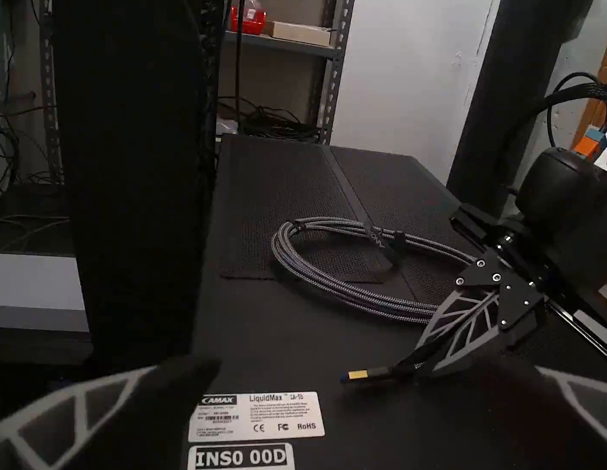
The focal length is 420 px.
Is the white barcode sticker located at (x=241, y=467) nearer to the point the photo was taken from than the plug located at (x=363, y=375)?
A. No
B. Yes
B.
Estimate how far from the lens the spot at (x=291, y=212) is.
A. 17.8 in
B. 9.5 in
A.
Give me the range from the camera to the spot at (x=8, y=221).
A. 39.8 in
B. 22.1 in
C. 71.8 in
A.
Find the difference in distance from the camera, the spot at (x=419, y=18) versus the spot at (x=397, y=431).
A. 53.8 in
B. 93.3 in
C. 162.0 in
A.
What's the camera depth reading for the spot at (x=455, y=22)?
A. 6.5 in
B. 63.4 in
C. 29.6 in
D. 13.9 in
B.
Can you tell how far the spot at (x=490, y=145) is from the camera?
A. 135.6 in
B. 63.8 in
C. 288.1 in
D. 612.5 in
B.
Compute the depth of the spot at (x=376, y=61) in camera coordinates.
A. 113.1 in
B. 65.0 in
B.
